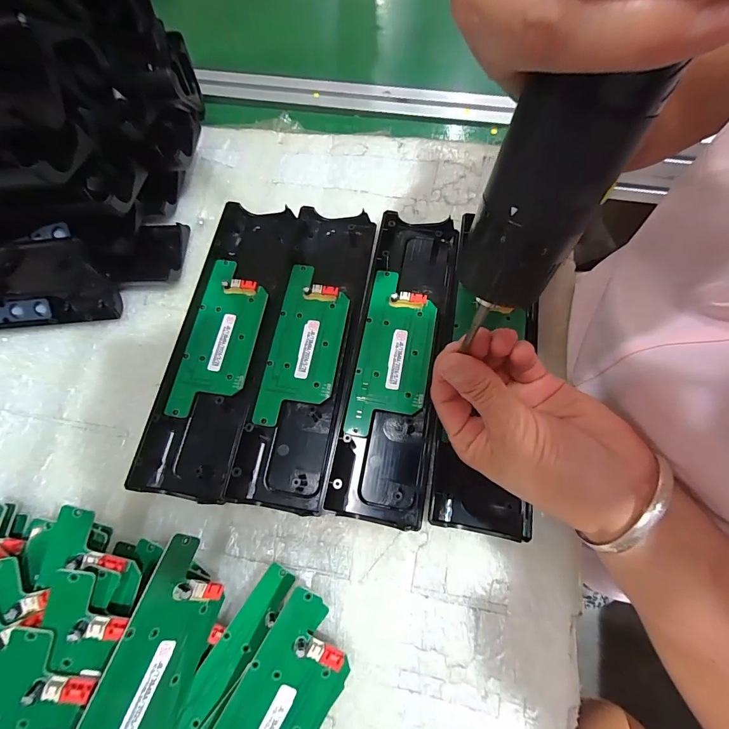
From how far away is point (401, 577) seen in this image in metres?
0.239

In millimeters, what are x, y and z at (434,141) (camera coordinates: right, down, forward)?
(71, -224, 361)

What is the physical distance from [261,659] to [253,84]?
0.537 meters

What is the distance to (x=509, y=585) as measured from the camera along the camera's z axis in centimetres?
23.3

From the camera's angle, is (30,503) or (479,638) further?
(30,503)

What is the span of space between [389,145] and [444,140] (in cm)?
5.9

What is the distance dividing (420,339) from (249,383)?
5.41 inches

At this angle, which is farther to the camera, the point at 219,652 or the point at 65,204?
the point at 65,204

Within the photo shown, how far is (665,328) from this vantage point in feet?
0.561

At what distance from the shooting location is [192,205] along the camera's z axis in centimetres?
35.1

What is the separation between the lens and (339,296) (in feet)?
0.972

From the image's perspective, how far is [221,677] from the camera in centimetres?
21.5

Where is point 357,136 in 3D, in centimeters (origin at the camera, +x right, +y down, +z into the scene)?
(-0.7, -23.2, 36.7)

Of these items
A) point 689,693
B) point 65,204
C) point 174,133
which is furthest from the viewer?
point 174,133

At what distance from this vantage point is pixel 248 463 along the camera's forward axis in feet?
0.861

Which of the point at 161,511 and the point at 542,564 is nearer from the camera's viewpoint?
the point at 542,564

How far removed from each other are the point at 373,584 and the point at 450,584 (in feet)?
0.168

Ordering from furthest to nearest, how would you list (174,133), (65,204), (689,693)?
(174,133)
(65,204)
(689,693)

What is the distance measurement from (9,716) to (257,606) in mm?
122

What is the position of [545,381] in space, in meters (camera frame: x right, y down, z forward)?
(0.099, 0.010, 0.196)

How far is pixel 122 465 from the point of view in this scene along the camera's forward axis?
27.2cm

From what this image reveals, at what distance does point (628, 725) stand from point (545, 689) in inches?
9.71

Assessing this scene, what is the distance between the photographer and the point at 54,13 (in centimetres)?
24.3
